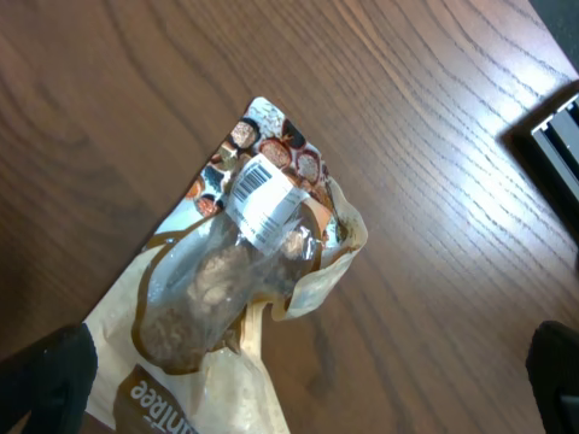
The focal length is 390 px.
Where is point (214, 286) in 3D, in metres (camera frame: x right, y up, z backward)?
(-0.041, -0.038, -0.217)

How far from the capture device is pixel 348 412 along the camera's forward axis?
0.859 feet

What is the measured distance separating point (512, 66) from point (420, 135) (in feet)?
0.244

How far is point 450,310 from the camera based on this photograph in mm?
254

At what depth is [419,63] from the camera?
24.1 centimetres

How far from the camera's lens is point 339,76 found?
24.2 cm

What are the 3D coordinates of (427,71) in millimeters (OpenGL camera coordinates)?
(88, 92, -241)

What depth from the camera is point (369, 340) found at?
0.843 feet

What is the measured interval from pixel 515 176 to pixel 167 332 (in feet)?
0.779

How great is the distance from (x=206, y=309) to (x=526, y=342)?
214mm

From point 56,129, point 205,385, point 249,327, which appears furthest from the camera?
point 56,129

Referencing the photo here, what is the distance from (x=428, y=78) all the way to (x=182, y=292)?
198 mm

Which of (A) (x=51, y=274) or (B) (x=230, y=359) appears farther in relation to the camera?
(A) (x=51, y=274)

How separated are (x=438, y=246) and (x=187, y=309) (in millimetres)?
160

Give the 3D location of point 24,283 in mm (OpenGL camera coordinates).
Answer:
(-165, -42, -256)

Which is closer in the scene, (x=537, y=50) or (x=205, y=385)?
(x=205, y=385)

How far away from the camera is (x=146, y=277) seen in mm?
248

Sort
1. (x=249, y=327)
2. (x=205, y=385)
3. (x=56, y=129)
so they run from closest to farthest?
(x=205, y=385) → (x=249, y=327) → (x=56, y=129)

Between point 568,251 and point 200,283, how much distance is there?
240 millimetres

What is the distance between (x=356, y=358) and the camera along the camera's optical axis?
0.847 ft

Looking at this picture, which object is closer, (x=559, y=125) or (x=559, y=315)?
(x=559, y=125)

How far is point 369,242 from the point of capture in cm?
25.1

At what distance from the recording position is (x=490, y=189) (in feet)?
0.811
